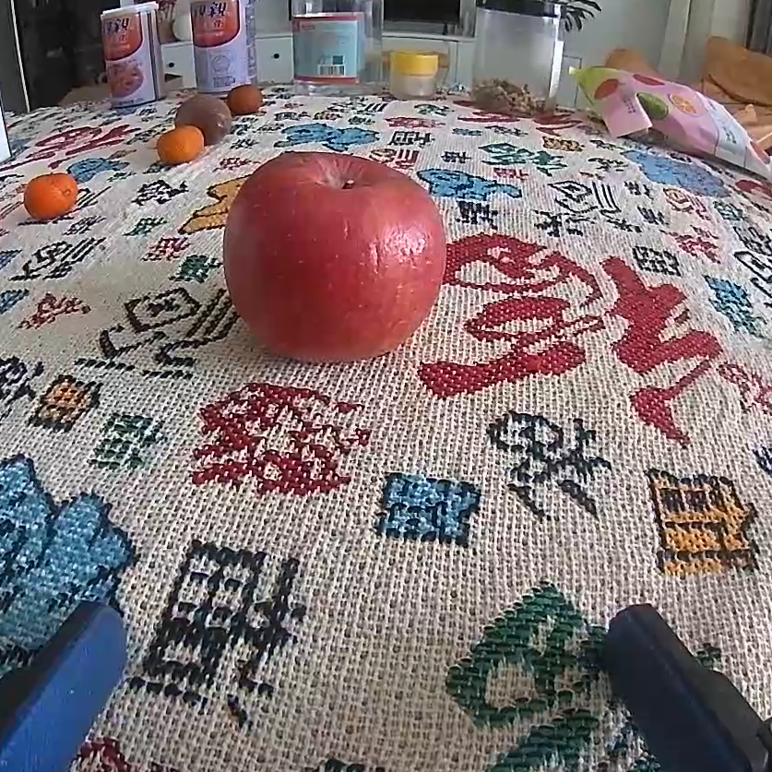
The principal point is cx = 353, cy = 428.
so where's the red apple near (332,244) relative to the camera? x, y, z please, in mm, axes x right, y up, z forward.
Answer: (-8, 50, 136)
